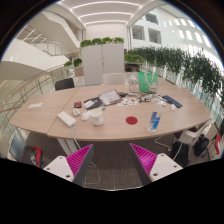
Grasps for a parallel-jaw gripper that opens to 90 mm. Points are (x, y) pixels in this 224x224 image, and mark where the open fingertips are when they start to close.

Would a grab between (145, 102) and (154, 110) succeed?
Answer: No

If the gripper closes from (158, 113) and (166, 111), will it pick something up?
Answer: No

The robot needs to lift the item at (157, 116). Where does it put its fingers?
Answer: [[152, 107], [163, 108]]

